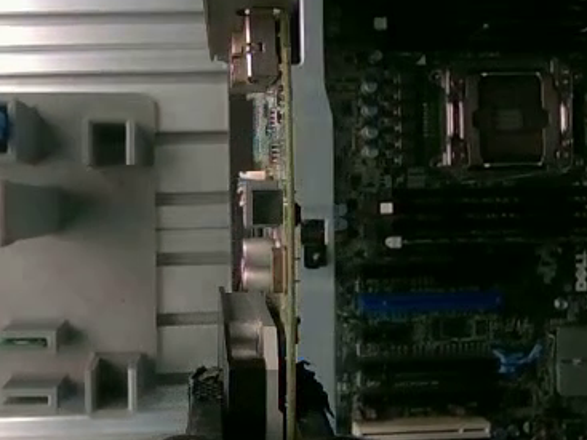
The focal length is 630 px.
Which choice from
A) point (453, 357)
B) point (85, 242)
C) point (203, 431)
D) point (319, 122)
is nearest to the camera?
point (203, 431)

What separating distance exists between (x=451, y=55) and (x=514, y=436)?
0.824 ft

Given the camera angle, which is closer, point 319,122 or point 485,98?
point 319,122

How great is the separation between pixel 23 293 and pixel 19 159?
0.09 metres

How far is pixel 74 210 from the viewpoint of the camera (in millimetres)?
396

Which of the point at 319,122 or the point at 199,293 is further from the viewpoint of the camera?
the point at 199,293

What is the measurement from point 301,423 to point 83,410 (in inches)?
11.68

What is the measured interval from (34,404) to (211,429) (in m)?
0.30

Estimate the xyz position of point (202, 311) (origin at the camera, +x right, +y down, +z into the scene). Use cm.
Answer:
(-6.1, 6.0, 41.4)

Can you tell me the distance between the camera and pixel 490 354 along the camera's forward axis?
1.396 ft

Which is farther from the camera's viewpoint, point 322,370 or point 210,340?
point 210,340

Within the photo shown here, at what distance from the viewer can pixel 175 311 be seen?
0.41 m

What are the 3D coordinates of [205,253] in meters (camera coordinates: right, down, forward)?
(-0.059, 0.022, 0.414)

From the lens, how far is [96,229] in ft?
1.31

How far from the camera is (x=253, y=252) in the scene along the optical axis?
6.06 inches

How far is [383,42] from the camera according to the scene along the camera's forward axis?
16.05 inches

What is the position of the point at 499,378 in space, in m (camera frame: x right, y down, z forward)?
(0.133, 0.103, 0.427)

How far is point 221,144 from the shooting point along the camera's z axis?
41.4 centimetres

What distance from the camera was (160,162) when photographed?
40.8cm

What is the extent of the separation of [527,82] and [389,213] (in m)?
0.13

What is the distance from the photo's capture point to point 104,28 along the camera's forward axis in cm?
40.0

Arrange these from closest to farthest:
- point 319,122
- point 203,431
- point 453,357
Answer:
point 203,431, point 319,122, point 453,357

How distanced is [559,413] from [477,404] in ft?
0.19
